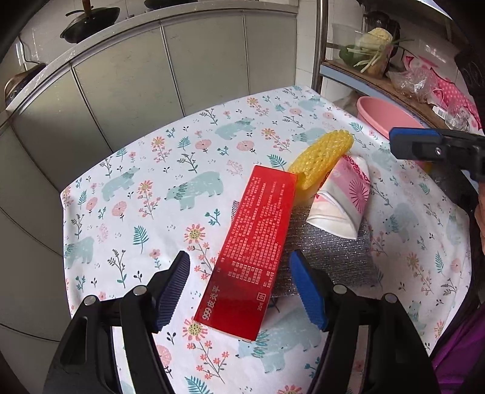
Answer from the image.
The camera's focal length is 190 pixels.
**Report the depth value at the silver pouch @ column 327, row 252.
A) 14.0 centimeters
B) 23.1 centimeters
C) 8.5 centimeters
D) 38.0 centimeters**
A

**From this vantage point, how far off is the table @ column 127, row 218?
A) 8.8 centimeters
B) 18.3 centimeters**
B

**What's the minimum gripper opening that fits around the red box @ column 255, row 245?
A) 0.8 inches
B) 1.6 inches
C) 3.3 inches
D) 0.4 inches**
B

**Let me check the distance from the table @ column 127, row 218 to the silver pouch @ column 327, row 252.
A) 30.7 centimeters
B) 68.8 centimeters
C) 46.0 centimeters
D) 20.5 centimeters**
D

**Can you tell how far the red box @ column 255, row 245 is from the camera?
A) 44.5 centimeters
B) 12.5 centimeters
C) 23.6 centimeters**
B

